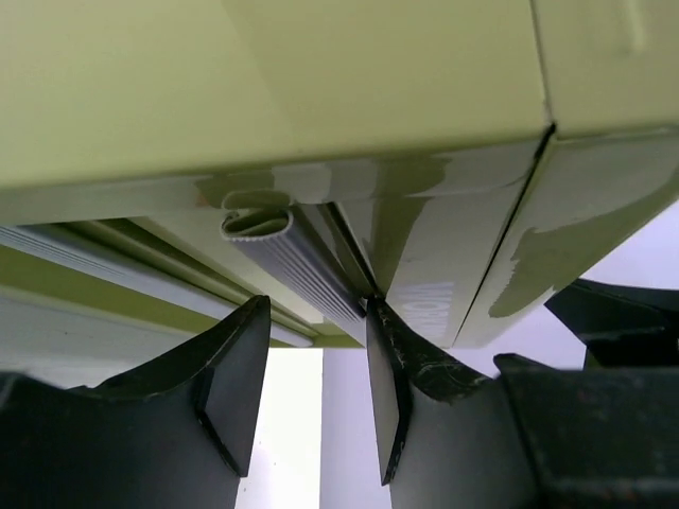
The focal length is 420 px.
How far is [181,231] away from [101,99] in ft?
0.16

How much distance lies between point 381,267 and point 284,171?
0.183 feet

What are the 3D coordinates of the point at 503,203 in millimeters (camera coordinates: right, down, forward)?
(30, -10, 73)

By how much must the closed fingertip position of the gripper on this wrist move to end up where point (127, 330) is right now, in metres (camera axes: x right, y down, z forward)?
(-0.107, 0.023, 0.080)

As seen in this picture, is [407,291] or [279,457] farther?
[279,457]

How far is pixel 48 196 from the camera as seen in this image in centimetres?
7.0

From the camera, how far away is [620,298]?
0.776 feet

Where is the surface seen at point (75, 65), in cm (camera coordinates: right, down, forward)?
(-4.1, -3.1, 6.6)

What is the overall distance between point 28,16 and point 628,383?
0.10m

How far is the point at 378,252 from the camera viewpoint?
10.0cm

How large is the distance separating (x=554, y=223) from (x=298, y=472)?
1.685 feet

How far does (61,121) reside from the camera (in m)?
0.07

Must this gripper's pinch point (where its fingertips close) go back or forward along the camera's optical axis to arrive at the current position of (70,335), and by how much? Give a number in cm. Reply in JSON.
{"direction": "forward", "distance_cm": 4.1}

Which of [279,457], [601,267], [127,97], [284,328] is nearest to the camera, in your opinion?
[127,97]

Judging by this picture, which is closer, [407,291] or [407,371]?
[407,371]

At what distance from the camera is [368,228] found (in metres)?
0.09

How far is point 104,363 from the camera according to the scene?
211 millimetres

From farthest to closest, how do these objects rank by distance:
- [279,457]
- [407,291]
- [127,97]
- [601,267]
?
[601,267]
[279,457]
[407,291]
[127,97]

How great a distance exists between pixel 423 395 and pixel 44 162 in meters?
0.07

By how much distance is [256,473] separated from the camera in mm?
386

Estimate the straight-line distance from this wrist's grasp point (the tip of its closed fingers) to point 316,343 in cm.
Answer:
16.4

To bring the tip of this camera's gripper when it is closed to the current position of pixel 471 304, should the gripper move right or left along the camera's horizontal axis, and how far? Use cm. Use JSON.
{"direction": "right", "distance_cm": 5.6}

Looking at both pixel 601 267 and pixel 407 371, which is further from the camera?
pixel 601 267

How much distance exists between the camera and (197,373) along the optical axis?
0.08m

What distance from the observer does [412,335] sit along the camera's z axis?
103mm

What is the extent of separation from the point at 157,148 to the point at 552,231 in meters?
0.07

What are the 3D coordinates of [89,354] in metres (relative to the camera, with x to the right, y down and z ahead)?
(-0.118, 0.047, 0.202)
